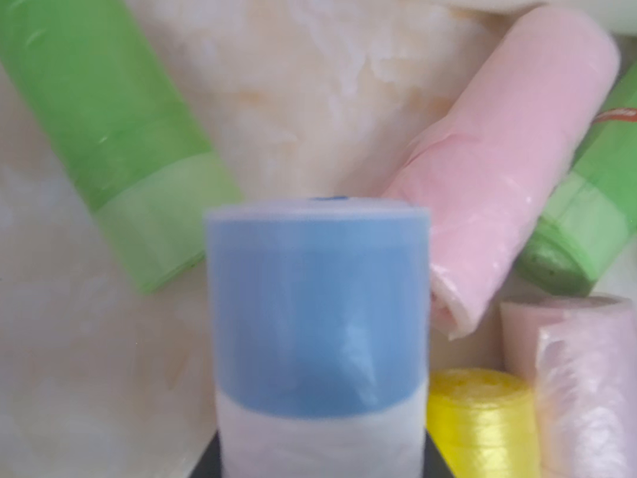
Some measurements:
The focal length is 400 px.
For my depth test, please say which of the spot at [23, 181] and the spot at [120, 158] is the farther object. Answer: The spot at [23, 181]
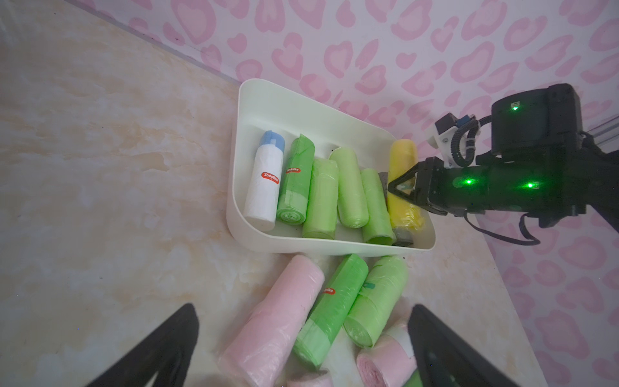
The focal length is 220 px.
For my depth test, please say which of the grey roll at [403, 235] and the spot at [368, 146] is the farther object. Answer: The spot at [368, 146]
